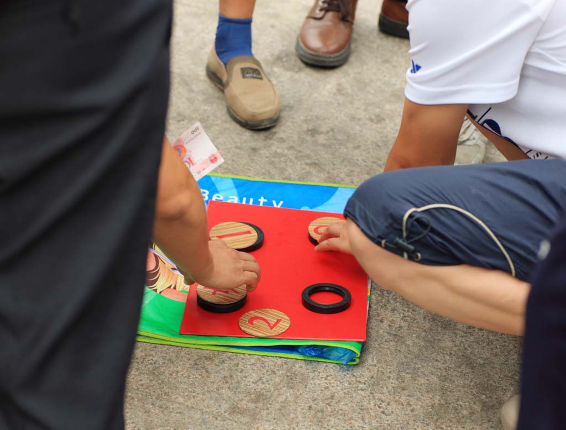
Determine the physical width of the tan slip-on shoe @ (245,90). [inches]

Best guess: 4.3 in.

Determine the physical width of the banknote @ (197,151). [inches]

Best guess: 3.1 in.

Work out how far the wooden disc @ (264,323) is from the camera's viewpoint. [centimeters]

I'd say 158.4 cm.

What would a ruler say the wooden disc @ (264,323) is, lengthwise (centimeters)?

Roughly 8.5 cm at its longest.

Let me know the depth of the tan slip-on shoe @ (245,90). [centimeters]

Roughly 212.4 cm.

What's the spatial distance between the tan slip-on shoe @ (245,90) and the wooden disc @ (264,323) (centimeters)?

Roughly 69.9 cm.

